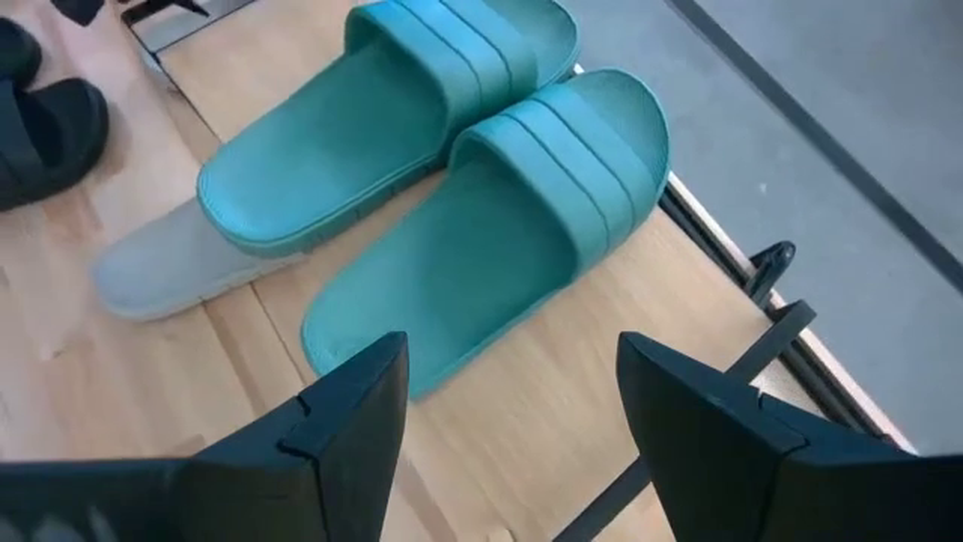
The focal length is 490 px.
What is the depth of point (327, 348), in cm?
25.0
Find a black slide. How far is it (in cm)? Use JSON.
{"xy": [54, 122], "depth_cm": 45.2}
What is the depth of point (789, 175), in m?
1.486
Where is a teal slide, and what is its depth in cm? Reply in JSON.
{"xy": [549, 190], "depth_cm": 24.3}
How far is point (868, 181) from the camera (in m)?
1.494
